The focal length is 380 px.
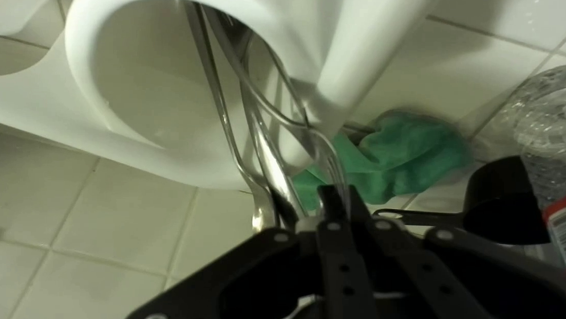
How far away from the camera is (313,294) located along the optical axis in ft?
0.414

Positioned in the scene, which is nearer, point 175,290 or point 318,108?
point 175,290

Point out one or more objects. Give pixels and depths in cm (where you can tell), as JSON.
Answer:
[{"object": "clear bottle", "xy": [562, 119]}, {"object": "silver fork", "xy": [321, 148], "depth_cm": 16.9}, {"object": "black scoop", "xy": [495, 207], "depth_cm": 32.0}, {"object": "green cloth", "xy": [397, 159], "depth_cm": 30.6}]

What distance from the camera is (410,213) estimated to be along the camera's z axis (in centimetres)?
35.1

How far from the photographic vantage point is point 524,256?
0.111 meters

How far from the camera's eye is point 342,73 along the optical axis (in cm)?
15.0

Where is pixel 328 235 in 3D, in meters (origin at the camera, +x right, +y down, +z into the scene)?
(0.015, 0.024, 0.122)

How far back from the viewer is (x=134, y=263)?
35.3 cm

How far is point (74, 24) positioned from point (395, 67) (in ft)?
0.681

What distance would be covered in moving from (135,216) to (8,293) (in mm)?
120

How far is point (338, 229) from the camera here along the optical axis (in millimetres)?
125

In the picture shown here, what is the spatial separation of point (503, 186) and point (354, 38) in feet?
0.782

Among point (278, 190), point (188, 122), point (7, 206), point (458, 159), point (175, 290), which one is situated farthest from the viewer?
point (7, 206)

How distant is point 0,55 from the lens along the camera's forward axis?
32.1cm

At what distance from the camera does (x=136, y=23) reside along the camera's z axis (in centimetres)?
18.1

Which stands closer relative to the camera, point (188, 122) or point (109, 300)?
point (188, 122)

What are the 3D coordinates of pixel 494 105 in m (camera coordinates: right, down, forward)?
(0.159, -0.041, 0.289)

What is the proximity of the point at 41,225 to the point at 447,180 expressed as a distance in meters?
0.388
